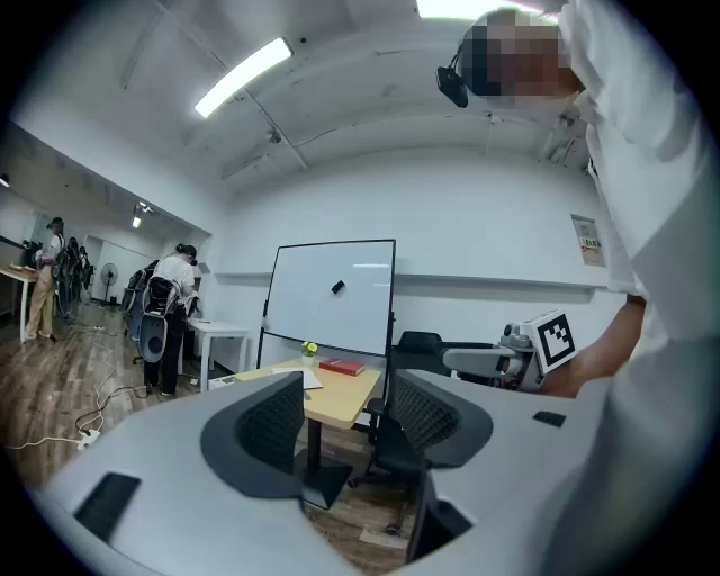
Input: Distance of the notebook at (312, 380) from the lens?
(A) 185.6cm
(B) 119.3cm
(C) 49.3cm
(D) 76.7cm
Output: D
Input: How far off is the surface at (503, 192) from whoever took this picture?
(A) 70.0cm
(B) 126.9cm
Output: B
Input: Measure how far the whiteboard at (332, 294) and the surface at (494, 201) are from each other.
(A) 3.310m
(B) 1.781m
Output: B
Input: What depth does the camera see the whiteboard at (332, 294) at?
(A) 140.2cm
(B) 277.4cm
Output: A
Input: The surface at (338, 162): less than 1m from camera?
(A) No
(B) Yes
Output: A
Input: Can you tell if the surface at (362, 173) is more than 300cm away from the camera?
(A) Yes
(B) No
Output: B
